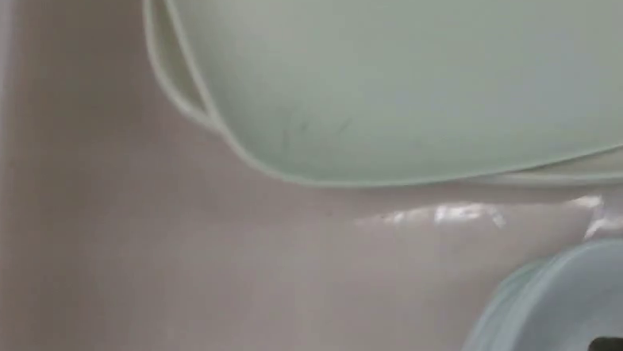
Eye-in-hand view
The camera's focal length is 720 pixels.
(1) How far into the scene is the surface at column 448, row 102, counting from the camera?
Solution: About 29.3 cm.
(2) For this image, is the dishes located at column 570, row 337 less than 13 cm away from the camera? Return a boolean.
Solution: False
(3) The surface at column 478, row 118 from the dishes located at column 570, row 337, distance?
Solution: About 9.5 cm.
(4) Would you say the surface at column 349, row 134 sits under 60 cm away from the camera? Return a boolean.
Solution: True
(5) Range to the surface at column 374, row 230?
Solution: About 29.4 cm.
